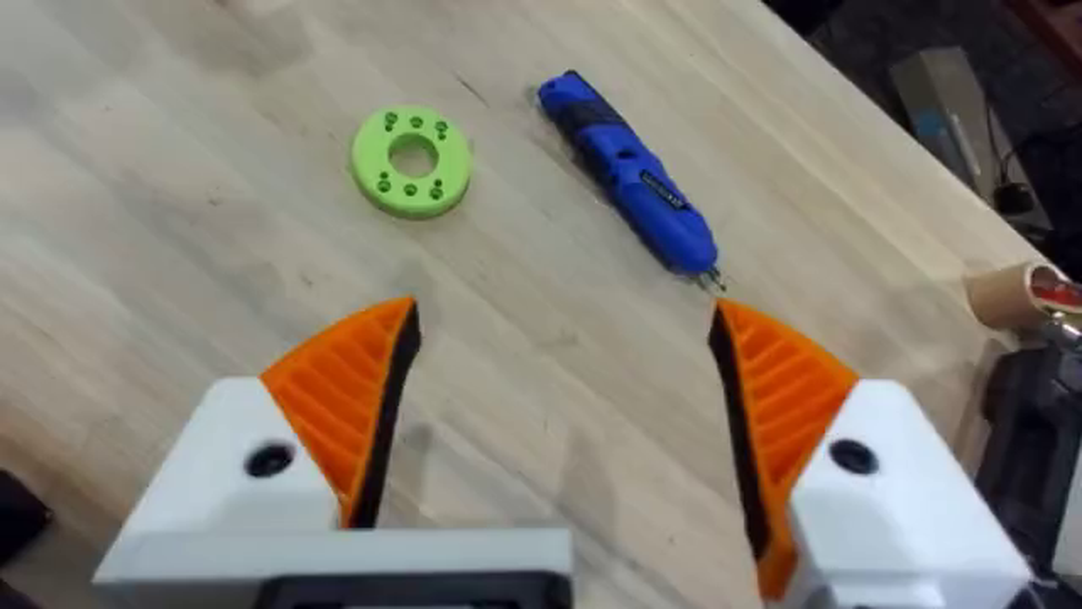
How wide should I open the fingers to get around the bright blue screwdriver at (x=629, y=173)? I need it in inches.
2 inches

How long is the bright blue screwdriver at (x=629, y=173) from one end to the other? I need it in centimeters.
22 centimeters

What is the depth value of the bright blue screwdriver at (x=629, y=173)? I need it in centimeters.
50 centimeters

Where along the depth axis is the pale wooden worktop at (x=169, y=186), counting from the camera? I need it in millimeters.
437 millimeters

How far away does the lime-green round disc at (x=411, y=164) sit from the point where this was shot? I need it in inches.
19 inches

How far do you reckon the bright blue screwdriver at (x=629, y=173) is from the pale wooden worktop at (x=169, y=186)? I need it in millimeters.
339 millimeters

